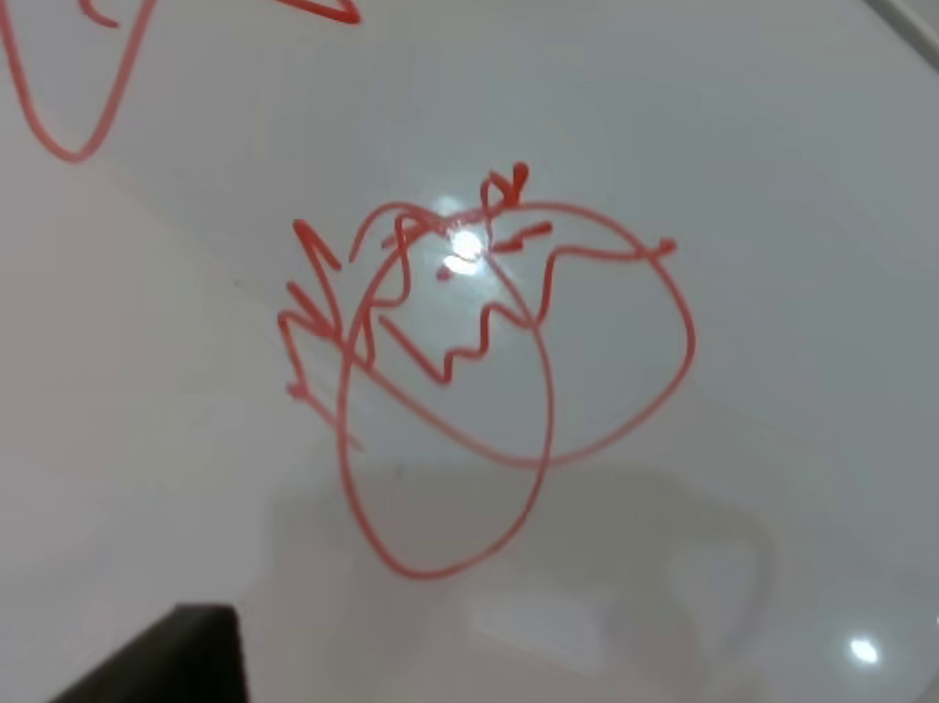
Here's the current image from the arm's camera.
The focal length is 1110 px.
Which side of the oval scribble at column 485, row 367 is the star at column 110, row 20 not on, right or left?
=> right
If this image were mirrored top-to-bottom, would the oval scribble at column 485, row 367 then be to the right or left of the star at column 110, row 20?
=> right
